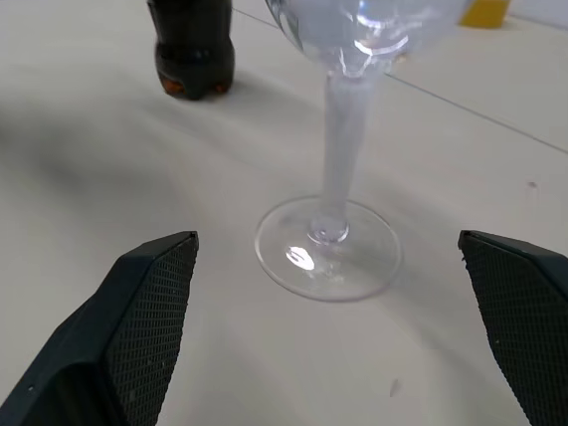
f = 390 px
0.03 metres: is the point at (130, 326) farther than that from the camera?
Yep.

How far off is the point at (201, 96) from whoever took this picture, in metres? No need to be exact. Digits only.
0.35

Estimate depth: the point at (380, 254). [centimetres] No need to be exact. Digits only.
21

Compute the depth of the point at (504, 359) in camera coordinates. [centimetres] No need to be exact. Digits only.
8

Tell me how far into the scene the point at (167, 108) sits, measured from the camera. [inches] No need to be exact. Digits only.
13

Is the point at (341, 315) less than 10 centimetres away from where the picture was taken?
Nope.

